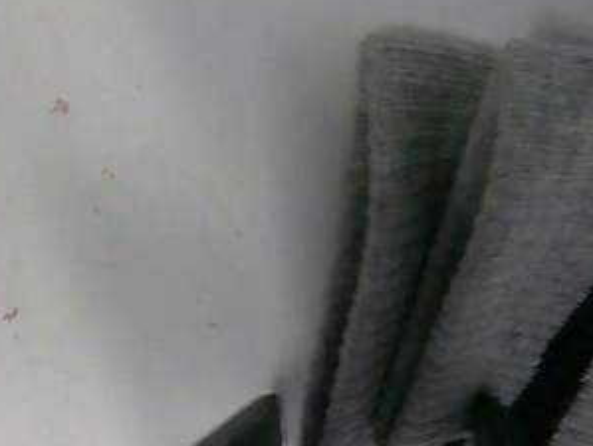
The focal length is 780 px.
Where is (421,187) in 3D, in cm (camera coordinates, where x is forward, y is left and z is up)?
(11.9, -1.9, 0.5)

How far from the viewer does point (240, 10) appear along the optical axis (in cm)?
11.7

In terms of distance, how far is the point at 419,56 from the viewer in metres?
0.114

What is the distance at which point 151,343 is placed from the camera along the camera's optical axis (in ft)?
0.489

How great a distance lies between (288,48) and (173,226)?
0.121 feet

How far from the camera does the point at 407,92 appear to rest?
114mm

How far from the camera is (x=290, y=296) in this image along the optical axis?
0.460 ft

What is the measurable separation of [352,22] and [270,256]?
0.042 meters

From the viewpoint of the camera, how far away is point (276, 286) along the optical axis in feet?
0.458

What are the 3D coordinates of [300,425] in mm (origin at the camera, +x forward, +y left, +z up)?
(155, -1, -41)

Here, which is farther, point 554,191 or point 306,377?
point 306,377

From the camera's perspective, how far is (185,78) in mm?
123

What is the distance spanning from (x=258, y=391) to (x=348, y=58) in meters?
0.068

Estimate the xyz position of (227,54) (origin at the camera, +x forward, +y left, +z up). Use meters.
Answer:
(0.120, 0.010, 0.024)

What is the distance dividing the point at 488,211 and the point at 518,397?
3.8 centimetres

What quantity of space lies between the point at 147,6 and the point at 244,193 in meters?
0.031

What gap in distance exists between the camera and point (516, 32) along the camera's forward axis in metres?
0.113

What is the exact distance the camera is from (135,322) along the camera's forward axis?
0.482 feet

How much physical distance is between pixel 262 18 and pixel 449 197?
38 mm

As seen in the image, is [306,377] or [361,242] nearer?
[361,242]
